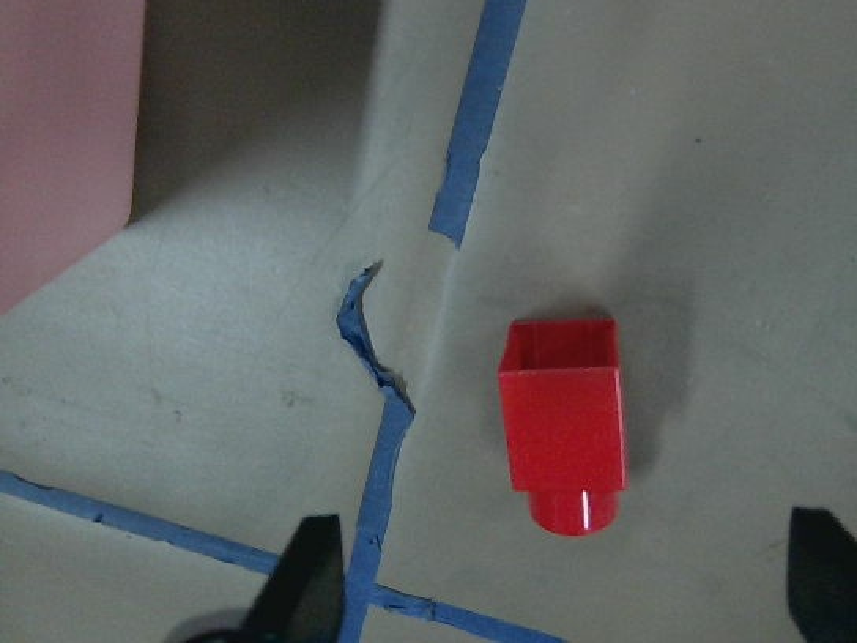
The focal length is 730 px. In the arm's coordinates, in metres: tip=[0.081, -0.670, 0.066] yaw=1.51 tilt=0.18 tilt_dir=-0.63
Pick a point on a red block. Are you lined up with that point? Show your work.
Red block: pixel (561, 399)
Where the gripper would land: (565, 446)
Error right in the image ≈ -0.001 m
Error up in the image ≈ 0.013 m
Image right, in the arm's axes = (cos(yaw), sin(yaw)) = (cos(1.51), sin(1.51)) = (0.061, 0.998)
Image up, in the arm's axes = (-sin(yaw), cos(yaw)) = (-0.998, 0.061)
Move = error right × image right + error up × image up = -0.001 × (0.061, 0.998) + 0.013 × (-0.998, 0.061) = (-0.013, 0.000) m
Goal = tip + move = (0.081, -0.670) + (-0.013, 0.000) = (0.068, -0.670) m
Distance to move = √((-0.013)² + 0.000²) = 0.013 m
Lined up (within 0.02 m)? 0.013 < 0.02, so yes
